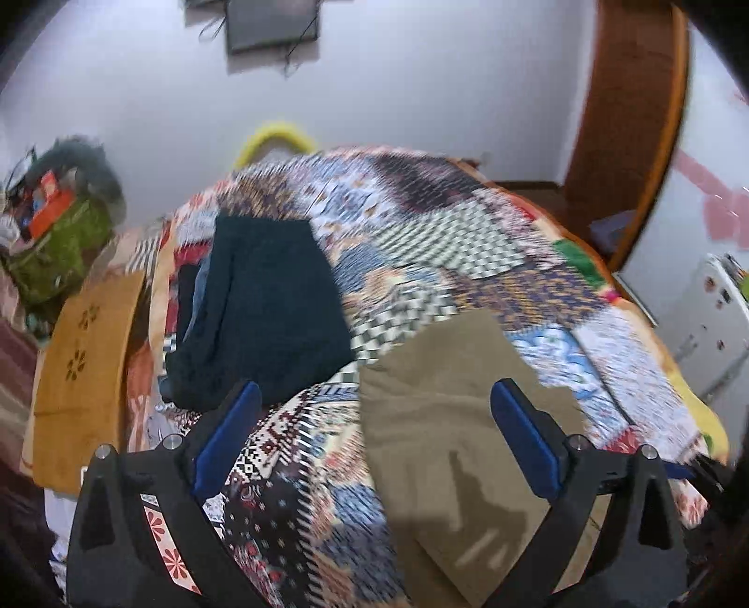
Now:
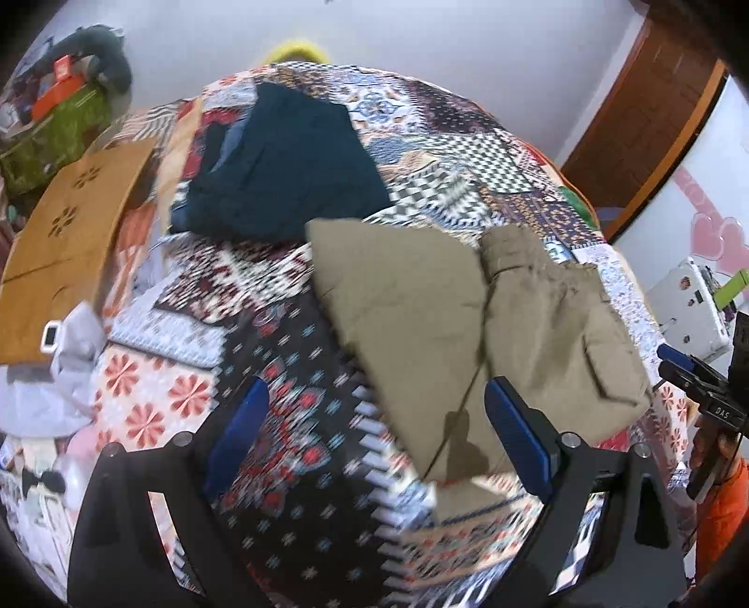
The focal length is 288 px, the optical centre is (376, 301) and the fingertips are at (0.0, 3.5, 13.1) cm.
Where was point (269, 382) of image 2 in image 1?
[251, 557]
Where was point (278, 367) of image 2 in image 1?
[256, 547]
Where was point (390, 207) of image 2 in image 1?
[350, 363]
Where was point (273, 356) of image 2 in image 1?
[252, 538]
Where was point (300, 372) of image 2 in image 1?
[269, 555]
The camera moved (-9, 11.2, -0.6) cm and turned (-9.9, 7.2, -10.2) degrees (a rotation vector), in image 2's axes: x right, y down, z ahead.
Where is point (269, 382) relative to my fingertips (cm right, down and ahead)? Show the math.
In image 1: (251, 557)
Lens distortion: too large to triangulate
Estimated depth ≈ 17.2 cm
Right of the camera ≈ -6.9 cm
Down from the camera ≈ 5.2 cm
Offset = (right, down, depth) − fingertips = (-6.9, 5.2, 17.2) − (0.0, 3.5, 13.1) = (-6.9, 1.7, 4.1) cm
Would closing now pinch that exact spot? no
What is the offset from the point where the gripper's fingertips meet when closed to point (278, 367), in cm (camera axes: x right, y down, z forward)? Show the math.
In image 1: (256, 547)
Lens distortion: too large to triangulate
Estimated depth ≈ 17.8 cm
Right of the camera ≈ -6.4 cm
Down from the camera ≈ 4.4 cm
Offset = (right, down, depth) − fingertips = (-6.4, 4.4, 17.8) − (0.0, 3.5, 13.1) = (-6.4, 0.9, 4.7) cm
Would closing now pinch that exact spot? no
